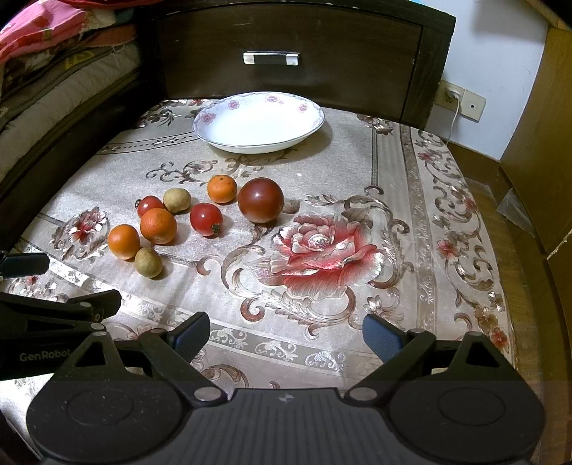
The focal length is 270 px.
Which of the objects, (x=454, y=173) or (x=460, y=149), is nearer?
(x=454, y=173)

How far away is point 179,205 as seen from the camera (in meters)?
0.248

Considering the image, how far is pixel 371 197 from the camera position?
273mm

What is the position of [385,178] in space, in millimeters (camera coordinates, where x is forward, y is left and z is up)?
(294, -117, 88)

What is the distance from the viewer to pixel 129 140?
0.356 m

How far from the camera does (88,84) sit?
27.9cm

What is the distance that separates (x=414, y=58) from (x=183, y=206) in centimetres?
38.7

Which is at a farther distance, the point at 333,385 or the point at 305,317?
the point at 305,317

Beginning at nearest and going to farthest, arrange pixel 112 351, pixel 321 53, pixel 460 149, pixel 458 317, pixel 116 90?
pixel 112 351, pixel 458 317, pixel 321 53, pixel 116 90, pixel 460 149

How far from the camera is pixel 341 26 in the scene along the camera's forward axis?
0.915 feet

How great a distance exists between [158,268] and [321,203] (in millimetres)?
168

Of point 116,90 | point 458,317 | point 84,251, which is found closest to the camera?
point 458,317

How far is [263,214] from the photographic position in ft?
0.747

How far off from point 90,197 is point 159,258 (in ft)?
0.588

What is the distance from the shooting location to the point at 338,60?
1.071 feet

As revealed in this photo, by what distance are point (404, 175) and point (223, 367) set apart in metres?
0.290

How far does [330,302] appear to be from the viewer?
0.652 feet

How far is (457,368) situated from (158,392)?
79 mm

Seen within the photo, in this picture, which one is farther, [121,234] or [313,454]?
[121,234]

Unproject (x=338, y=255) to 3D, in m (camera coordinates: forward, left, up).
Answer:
(0.225, -0.044, -0.003)

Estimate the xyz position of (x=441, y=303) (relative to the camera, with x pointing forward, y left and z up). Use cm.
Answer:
(19.3, -12.9, -4.3)

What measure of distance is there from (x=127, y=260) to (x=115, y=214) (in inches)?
2.95

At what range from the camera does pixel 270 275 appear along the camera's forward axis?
21.4 cm
